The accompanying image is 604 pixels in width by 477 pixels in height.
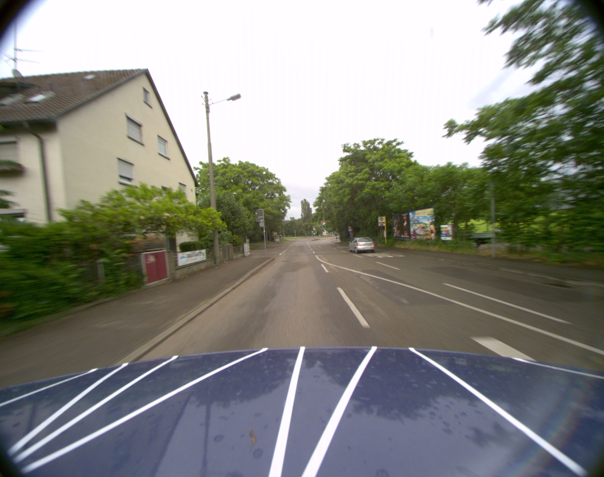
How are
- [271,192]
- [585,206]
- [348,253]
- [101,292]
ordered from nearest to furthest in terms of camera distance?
[101,292] → [585,206] → [348,253] → [271,192]

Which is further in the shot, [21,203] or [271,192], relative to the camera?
[271,192]

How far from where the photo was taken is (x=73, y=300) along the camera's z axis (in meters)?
4.80

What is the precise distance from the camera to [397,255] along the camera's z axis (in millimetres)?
16942

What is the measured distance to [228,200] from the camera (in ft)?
60.0

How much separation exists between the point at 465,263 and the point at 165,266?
1374 cm

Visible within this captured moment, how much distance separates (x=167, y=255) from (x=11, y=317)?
14.4 ft

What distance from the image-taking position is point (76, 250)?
5356 millimetres

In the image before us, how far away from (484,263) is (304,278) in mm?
8825

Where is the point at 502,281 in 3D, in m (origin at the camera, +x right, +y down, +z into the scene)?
(6.95, 1.43, 7.39)

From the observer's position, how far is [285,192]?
3717 cm

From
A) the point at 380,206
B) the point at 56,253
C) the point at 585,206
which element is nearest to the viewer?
the point at 56,253

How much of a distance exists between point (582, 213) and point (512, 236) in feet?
9.74

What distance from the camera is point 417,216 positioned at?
17971 mm

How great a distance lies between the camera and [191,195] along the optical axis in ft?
56.8

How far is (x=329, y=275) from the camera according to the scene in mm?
9522

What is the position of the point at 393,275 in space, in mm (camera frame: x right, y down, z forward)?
(3913, 1501, 9179)

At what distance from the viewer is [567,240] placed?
26.3 feet

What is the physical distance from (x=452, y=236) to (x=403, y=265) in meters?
4.91

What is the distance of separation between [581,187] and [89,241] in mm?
17828

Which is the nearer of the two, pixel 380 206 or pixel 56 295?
pixel 56 295

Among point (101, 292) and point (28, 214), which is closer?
point (101, 292)

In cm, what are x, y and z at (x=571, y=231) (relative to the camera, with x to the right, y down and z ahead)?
(1012, -34, 801)
